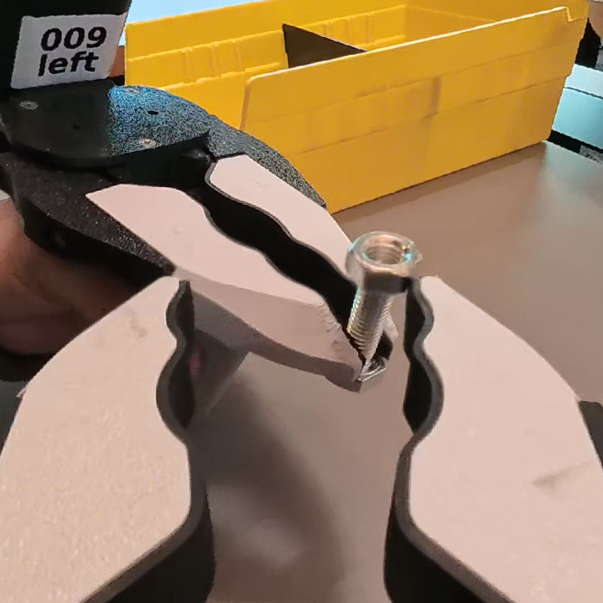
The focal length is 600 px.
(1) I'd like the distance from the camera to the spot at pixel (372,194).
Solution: Approximately 41.6 cm.
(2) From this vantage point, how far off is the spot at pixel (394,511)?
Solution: Around 7.5 cm.
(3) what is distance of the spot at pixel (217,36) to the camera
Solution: 50.6 cm.
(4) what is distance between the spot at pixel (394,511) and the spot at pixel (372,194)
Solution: Looks like 35.8 cm.
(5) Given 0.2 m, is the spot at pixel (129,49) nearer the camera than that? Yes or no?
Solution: No
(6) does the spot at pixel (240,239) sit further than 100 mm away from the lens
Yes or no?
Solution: Yes
